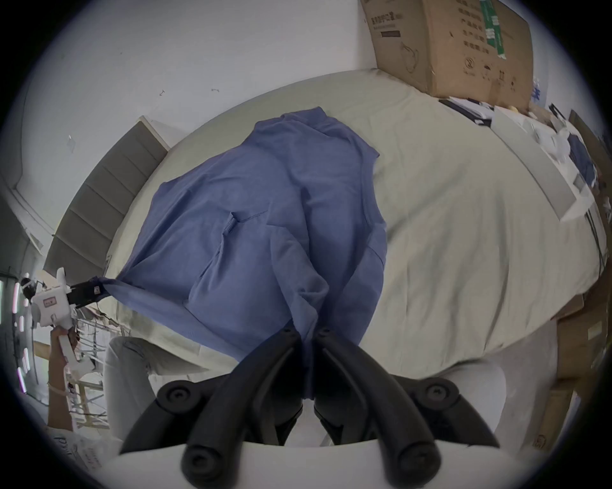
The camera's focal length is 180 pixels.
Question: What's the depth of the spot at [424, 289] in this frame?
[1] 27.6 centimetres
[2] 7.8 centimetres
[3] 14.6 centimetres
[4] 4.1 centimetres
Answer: 3

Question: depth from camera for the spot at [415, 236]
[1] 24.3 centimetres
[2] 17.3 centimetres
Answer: 2

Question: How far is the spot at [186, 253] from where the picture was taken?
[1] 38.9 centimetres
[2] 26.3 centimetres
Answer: 2

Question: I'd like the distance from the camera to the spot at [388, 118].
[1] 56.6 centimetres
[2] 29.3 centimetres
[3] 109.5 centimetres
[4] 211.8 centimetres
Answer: 2

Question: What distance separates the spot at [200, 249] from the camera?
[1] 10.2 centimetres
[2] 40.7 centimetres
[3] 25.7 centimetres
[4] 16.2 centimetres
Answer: 3

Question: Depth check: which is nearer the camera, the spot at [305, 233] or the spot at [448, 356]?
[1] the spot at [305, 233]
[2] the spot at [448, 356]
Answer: 2

